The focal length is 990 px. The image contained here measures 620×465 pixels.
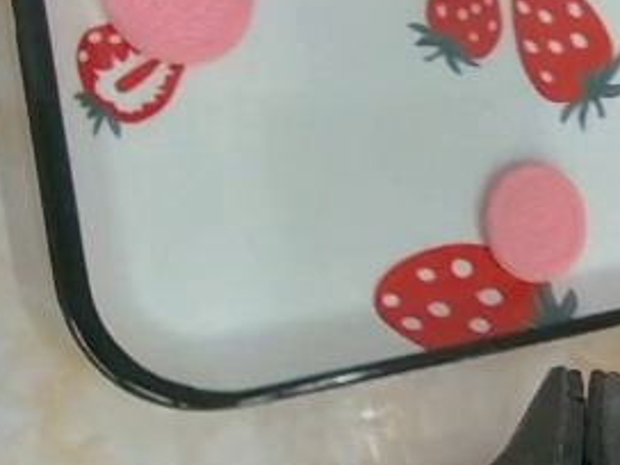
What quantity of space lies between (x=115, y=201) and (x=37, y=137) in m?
0.028

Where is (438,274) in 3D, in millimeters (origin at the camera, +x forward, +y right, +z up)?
(361, 47, -15)

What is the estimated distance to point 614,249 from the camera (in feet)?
1.269

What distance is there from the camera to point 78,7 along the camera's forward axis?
1.069 ft

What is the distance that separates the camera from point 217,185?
0.337 meters

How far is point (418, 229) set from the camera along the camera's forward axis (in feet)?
1.179

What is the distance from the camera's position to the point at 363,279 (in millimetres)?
351

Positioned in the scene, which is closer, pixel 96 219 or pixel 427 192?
pixel 96 219

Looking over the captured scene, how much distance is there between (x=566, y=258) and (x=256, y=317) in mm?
122

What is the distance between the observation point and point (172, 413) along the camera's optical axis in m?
0.330

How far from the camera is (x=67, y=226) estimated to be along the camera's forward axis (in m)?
0.318

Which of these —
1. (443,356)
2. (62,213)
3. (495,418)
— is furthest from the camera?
(495,418)

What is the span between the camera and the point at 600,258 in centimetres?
38.4

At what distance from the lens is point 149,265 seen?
329mm

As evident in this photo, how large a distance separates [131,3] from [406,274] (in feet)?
0.408

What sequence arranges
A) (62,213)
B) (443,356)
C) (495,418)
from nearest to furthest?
(62,213) → (443,356) → (495,418)

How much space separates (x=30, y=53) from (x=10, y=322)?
78 mm

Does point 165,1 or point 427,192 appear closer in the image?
point 165,1

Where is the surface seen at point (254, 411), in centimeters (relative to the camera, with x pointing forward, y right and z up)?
(33.9, -1.7, -5.9)

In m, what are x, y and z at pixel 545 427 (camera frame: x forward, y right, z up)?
(0.115, 0.028, -0.023)

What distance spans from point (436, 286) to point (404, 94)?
0.070 metres

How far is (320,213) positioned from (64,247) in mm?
80

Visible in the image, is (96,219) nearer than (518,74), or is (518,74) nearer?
(96,219)
